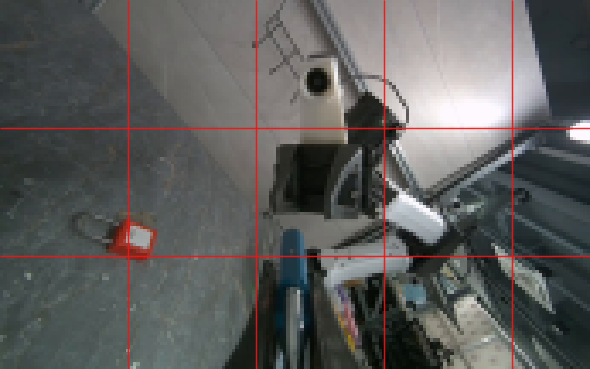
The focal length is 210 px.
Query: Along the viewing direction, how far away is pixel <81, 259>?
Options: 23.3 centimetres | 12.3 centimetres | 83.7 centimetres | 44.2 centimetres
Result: 23.3 centimetres
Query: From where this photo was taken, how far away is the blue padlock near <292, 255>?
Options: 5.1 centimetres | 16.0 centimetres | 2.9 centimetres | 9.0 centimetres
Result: 9.0 centimetres
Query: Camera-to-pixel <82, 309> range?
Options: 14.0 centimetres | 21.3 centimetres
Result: 21.3 centimetres
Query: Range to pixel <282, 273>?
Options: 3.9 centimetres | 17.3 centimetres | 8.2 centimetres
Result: 8.2 centimetres
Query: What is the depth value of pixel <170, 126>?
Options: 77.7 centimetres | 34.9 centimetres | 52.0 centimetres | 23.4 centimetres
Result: 52.0 centimetres
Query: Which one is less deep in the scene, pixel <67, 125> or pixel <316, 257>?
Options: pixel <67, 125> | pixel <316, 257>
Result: pixel <67, 125>
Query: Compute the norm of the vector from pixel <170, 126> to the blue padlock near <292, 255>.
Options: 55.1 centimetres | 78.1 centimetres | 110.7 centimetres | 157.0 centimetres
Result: 55.1 centimetres
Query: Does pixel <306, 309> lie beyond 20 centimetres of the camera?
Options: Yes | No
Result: No
